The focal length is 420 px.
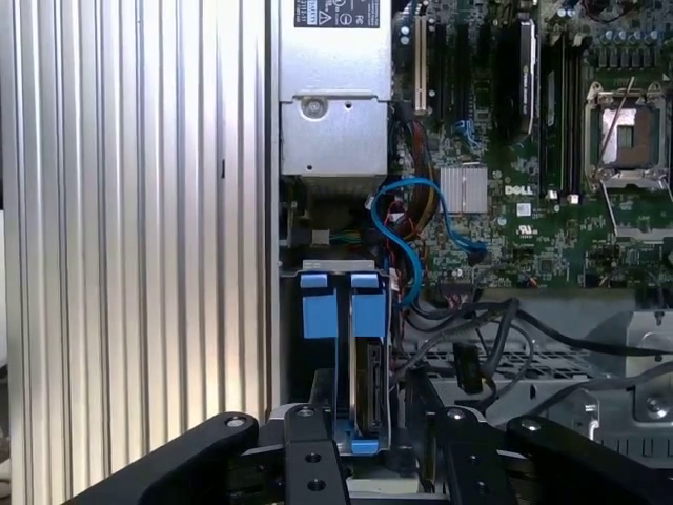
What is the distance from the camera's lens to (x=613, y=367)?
326mm

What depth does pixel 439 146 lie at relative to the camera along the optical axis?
1.265 feet

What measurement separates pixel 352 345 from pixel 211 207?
0.724 ft

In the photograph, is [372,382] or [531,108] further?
[531,108]

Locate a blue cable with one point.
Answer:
(411,258)

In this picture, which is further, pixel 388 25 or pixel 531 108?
pixel 531 108

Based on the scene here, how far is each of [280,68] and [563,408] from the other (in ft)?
0.969

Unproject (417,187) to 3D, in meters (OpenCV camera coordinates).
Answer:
(0.065, -0.055, 0.328)

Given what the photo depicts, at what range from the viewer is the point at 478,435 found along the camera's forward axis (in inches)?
4.13

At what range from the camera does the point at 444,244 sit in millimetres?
389

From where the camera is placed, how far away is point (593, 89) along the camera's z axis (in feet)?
1.269

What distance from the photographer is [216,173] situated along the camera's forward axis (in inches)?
15.95

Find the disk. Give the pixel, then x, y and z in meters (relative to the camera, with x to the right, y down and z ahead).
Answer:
(369,383), at (0.021, 0.079, 0.263)

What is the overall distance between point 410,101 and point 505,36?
0.312 ft

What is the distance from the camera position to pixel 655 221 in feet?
1.293

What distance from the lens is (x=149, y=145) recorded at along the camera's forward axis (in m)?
0.401

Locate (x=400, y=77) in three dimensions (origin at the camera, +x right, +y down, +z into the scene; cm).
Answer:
(5.9, -16.6, 38.0)

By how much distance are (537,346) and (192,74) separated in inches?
16.84

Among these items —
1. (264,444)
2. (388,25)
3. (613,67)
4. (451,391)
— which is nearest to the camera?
(264,444)
